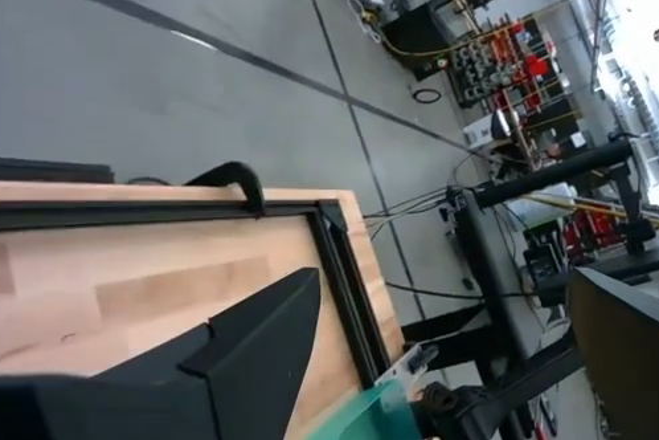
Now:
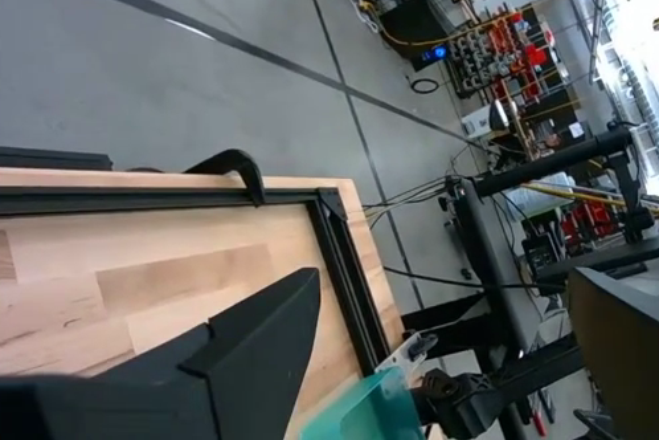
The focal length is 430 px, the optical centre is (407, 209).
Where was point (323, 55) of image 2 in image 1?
[325, 65]
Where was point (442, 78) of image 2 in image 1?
[444, 88]
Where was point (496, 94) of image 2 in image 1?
[498, 104]
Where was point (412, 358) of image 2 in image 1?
[412, 370]
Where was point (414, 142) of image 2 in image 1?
[416, 152]
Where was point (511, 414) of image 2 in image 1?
[512, 425]
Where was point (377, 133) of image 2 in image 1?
[379, 143]
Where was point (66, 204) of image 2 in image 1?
[66, 218]
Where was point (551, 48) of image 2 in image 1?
[552, 58]
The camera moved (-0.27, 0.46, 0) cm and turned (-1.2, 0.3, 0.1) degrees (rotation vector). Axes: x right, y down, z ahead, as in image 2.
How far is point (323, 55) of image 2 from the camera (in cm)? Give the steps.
In image 1: (325, 65)
Lens distortion: small
With the camera's turn undone = (325, 65) rotated by (1.2, -0.3, -0.1) degrees = (322, 55)
Disparity in x = 322 - 323 = -1 px, too small to triangulate
Estimated depth ≈ 313.0 cm
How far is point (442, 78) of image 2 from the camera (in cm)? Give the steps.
In image 1: (444, 88)
Lens distortion: small
With the camera's turn undone = (444, 88) rotated by (1.2, -0.3, -0.1) degrees = (442, 78)
Disparity in x = 442 - 442 = 0 px, too small to triangulate
Estimated depth ≈ 602.7 cm
